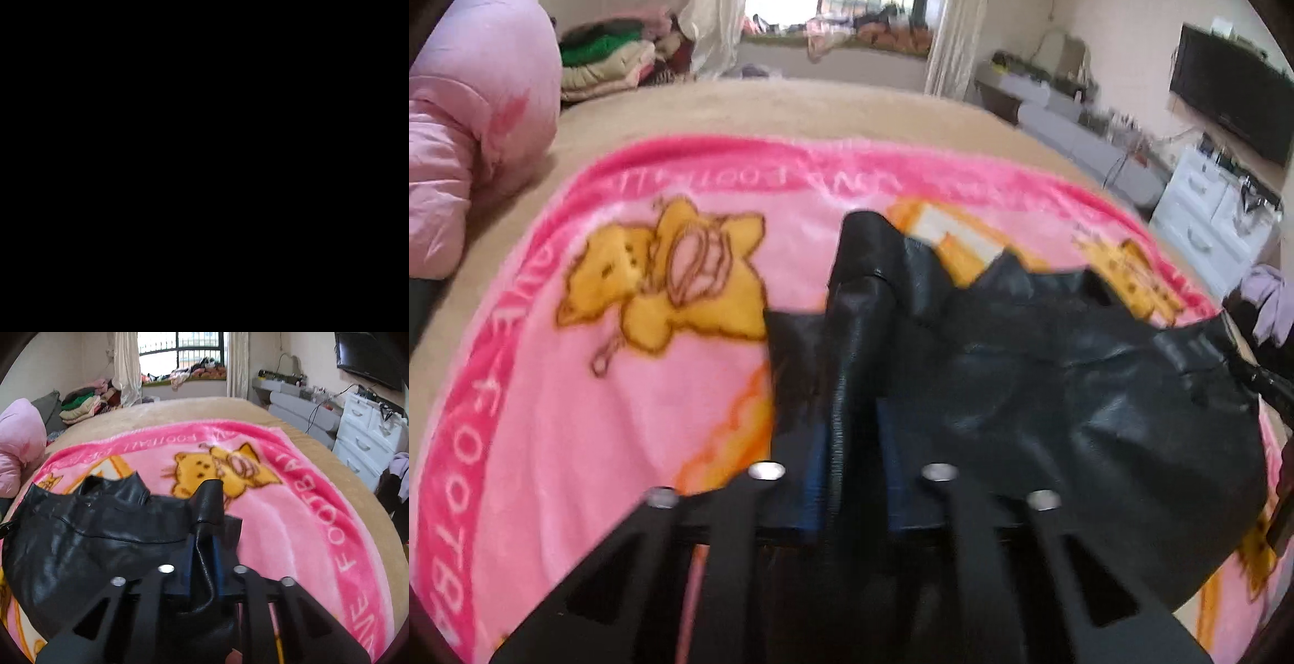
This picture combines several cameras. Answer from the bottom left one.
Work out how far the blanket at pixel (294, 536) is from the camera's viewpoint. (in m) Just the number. 0.180
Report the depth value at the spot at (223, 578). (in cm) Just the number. 7.2
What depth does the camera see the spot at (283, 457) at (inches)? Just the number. 11.4
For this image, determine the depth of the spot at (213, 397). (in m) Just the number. 1.206
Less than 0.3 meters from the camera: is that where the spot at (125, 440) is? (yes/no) no
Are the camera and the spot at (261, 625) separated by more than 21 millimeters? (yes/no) yes
